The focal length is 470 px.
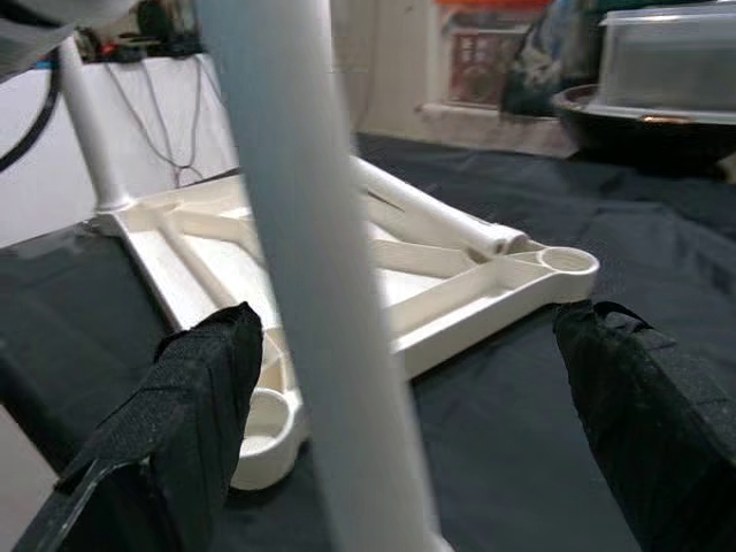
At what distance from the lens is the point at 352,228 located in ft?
0.304

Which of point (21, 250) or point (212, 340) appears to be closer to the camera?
point (212, 340)

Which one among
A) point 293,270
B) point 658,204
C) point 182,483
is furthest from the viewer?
point 658,204

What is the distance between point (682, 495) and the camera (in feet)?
0.212

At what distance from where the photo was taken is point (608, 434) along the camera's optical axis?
3.21 inches

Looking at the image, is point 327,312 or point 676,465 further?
point 327,312

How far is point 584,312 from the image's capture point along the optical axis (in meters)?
0.094

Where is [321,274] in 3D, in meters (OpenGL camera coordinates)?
(-0.009, 0.000, -0.092)

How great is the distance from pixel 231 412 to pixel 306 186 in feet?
0.147

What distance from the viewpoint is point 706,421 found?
0.062 meters

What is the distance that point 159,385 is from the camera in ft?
0.232

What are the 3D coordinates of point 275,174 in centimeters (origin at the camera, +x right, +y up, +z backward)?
(-1.8, 1.9, -9.1)

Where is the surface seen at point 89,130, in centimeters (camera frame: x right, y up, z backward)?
(-34.7, 17.8, -57.5)

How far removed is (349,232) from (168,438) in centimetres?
4.9

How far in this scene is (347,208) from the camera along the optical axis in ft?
0.304

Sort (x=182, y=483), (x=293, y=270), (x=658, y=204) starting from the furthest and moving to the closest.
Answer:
(x=658, y=204) > (x=293, y=270) > (x=182, y=483)

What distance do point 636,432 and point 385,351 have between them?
0.152ft

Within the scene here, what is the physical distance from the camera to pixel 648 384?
0.071 meters

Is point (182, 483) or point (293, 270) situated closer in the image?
point (182, 483)

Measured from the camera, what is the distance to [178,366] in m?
0.075

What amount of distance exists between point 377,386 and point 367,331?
0.037 ft

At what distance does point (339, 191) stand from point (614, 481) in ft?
0.241
